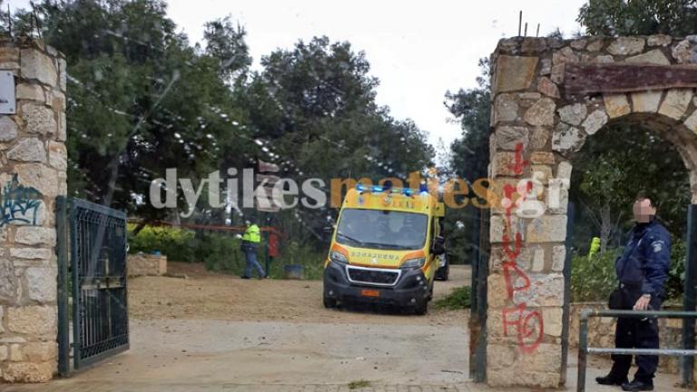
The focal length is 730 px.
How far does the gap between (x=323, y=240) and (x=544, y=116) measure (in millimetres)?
25371

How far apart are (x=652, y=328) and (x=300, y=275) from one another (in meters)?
17.3

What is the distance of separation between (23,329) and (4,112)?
86.6 inches

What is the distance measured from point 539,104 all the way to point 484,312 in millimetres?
2187

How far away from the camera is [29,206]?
739 cm

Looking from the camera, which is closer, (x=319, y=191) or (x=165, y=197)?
(x=165, y=197)

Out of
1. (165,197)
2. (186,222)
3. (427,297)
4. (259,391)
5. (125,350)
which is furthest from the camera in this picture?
(186,222)

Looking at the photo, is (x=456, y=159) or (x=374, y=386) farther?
(x=456, y=159)

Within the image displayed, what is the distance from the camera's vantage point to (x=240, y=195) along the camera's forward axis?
1259 inches

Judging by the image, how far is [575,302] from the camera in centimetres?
1107

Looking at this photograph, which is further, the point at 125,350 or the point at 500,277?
the point at 125,350

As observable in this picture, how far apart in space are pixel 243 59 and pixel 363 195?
15.0m

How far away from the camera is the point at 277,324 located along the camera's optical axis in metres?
13.0

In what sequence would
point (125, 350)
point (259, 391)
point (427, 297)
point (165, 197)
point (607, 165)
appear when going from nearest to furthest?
1. point (259, 391)
2. point (125, 350)
3. point (607, 165)
4. point (427, 297)
5. point (165, 197)

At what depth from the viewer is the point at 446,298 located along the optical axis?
17078 millimetres

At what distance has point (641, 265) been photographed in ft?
23.6

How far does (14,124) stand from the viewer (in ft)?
24.2

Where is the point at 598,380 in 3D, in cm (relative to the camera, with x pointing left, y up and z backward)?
(-260, -192, -757)

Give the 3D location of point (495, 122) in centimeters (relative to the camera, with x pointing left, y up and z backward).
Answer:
(-146, 72, -723)

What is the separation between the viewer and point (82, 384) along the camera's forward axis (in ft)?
24.2

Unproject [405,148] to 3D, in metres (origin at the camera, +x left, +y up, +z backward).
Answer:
(-2.43, 2.04, -31.14)

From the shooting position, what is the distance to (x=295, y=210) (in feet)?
104

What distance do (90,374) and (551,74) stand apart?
5826 millimetres
